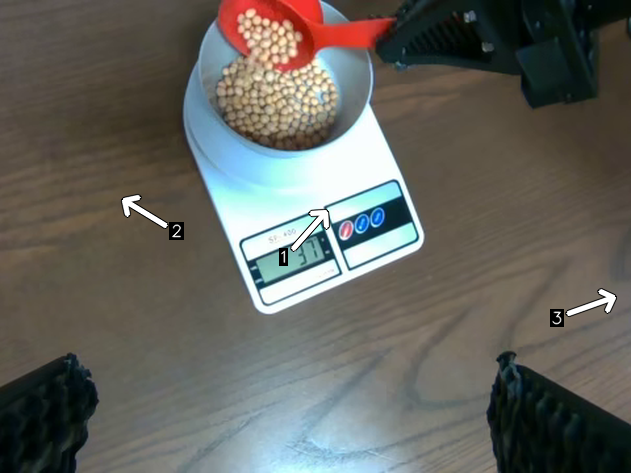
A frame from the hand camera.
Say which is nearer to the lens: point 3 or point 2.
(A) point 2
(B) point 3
A
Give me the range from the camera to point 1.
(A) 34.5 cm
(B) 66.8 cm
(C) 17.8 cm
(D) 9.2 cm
A
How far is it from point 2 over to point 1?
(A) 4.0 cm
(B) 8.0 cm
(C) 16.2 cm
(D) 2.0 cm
C
